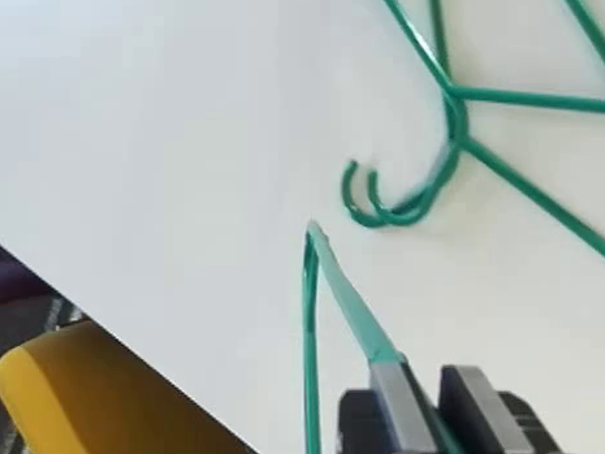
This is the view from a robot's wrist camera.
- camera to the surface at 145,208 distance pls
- approximately 89.4 cm
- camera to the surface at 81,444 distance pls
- approximately 98.9 cm
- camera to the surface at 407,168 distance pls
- approximately 71.0 cm
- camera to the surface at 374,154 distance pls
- approximately 72.9 cm
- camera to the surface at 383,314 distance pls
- approximately 72.5 cm
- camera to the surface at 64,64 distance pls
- approximately 97.0 cm
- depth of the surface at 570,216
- approximately 62.8 cm
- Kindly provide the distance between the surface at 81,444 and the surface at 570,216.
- approximately 62.1 cm
